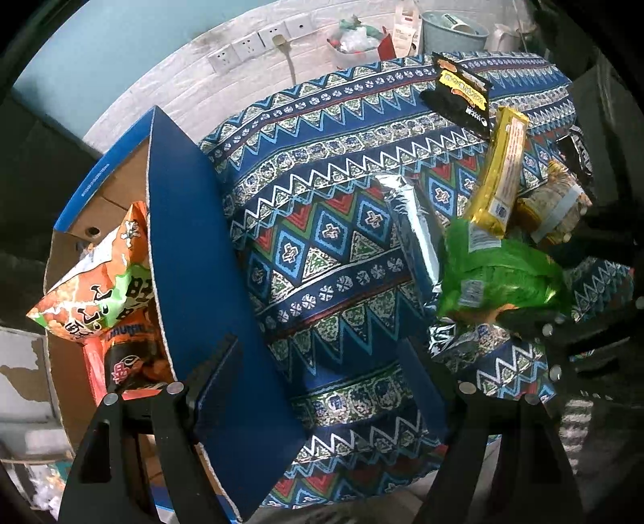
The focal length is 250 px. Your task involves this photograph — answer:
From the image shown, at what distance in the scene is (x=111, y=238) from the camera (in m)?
0.130

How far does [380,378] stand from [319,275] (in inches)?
3.32

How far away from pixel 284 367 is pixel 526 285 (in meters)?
0.179

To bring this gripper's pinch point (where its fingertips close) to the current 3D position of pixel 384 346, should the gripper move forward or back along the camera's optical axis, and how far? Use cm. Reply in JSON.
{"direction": "forward", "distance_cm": 2.7}

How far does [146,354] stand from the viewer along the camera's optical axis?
0.461 feet

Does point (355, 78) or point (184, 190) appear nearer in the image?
point (184, 190)

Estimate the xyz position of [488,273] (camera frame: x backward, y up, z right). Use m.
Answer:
(-0.115, -0.001, 0.093)

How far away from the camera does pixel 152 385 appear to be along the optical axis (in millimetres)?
136

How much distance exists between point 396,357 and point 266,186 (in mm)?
179

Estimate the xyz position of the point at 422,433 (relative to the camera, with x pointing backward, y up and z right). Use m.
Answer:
(-0.131, -0.109, 0.069)

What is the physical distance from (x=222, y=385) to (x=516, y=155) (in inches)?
10.88

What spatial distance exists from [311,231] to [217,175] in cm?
14.5

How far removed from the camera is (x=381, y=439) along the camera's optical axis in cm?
13.5

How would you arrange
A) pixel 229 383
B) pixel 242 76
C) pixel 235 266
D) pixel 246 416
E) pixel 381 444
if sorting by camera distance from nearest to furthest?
pixel 229 383, pixel 246 416, pixel 381 444, pixel 235 266, pixel 242 76

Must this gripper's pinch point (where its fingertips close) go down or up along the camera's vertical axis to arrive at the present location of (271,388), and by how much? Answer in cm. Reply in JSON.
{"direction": "down", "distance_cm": 4.8}

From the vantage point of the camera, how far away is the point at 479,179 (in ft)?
0.585

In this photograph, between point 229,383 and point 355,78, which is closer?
point 229,383

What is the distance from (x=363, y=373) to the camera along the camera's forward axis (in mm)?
154

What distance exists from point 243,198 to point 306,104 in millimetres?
132

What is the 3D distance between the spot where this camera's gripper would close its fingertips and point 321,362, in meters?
0.048

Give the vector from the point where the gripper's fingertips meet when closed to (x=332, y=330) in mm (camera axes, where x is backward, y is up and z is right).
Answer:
(-38, -6, 9)

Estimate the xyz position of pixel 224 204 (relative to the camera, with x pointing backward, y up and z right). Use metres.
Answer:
(-0.234, 0.069, -0.099)

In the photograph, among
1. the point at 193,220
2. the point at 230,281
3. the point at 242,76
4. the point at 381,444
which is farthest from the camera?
the point at 242,76

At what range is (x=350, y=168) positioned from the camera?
0.206 metres

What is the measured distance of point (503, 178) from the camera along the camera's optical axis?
155 millimetres

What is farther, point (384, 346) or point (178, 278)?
point (384, 346)

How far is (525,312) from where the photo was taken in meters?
0.108
